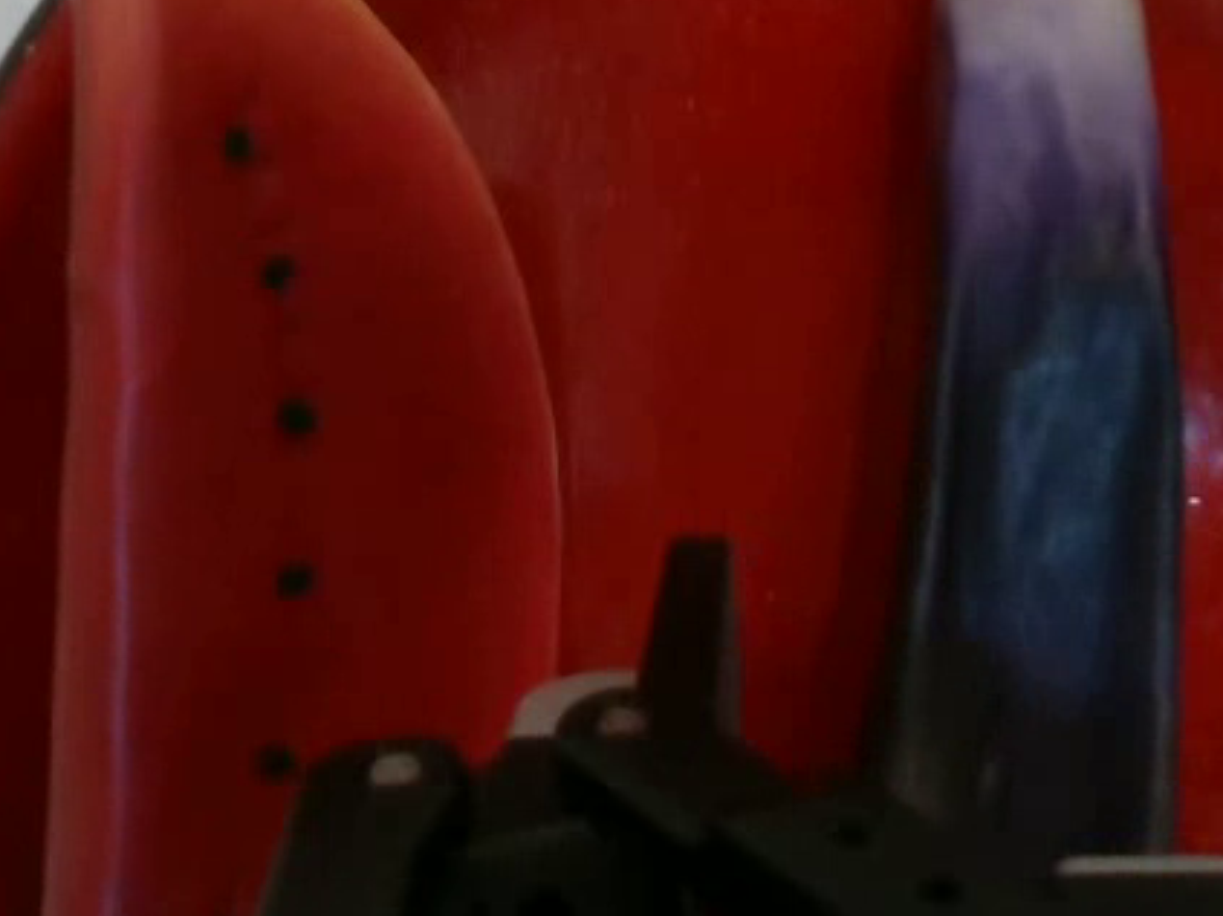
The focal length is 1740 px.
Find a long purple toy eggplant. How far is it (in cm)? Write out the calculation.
Pixel: (1033, 689)
Endpoints: (939, 336), (1171, 344)
Size in the image = √((1171 - 939)² + (344 - 336)²) = 232 px
Physical size ≈ 2.8 cm
Depth = focal length × physical size / size in the image = 1740 × 2.8 / 232 = 21.0 cm
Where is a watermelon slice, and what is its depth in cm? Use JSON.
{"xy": [313, 524], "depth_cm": 19.4}
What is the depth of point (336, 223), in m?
0.20
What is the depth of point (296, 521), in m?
0.19
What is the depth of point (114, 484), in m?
0.17
